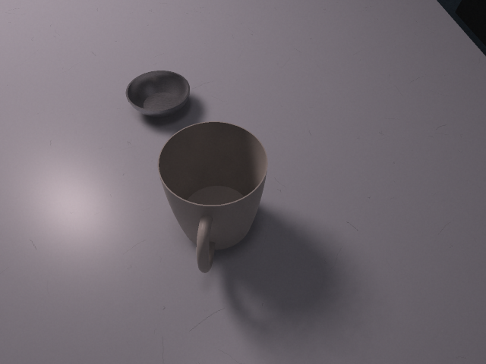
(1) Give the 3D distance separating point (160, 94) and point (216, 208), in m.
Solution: 0.281
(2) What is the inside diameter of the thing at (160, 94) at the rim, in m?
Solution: 0.081
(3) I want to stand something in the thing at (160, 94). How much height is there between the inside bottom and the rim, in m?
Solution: 0.025
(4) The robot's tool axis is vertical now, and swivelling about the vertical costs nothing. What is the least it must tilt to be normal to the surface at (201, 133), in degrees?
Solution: 89
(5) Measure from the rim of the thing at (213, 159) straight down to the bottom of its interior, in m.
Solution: 0.094
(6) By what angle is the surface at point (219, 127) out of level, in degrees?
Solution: 89
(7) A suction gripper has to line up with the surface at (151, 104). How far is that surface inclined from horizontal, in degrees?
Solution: 0
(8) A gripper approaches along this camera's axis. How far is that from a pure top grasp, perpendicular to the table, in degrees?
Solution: 36
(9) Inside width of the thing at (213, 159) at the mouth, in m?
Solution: 0.093
